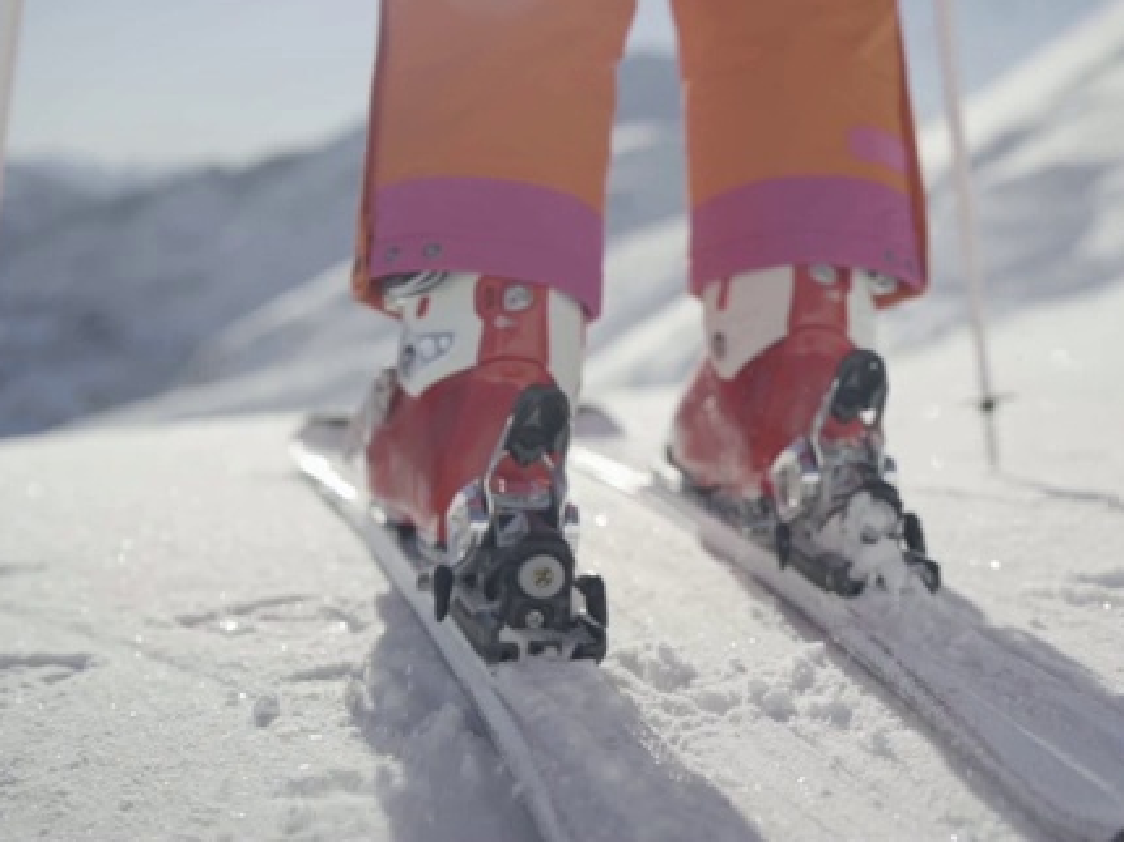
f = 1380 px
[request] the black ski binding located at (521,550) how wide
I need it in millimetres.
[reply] Approximately 110 millimetres.
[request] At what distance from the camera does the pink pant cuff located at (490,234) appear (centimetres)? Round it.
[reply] Approximately 100 centimetres.
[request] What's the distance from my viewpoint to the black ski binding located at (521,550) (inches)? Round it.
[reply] Approximately 36 inches.
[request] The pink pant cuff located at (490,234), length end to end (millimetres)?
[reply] Approximately 170 millimetres.
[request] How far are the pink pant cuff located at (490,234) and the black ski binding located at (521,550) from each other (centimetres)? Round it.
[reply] Approximately 24 centimetres.
